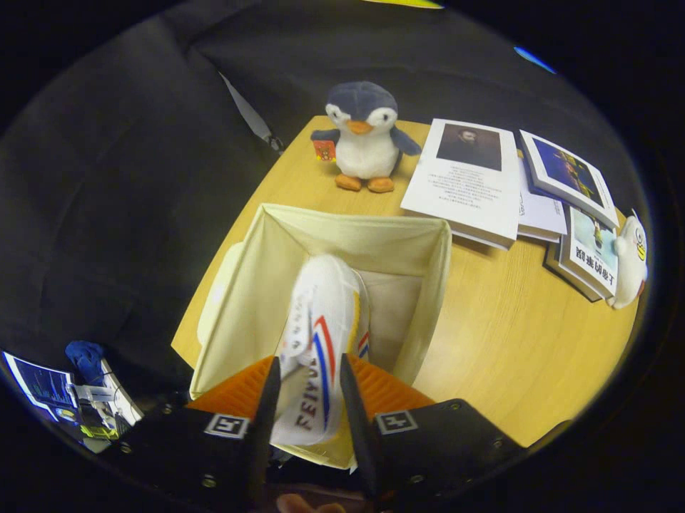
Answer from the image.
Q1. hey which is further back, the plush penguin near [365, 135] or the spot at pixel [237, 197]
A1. the spot at pixel [237, 197]

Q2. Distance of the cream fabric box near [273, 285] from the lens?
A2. Close to 0.294 meters.

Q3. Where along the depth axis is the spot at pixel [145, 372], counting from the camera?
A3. About 0.655 meters.

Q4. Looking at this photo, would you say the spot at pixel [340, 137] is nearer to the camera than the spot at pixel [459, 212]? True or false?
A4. false

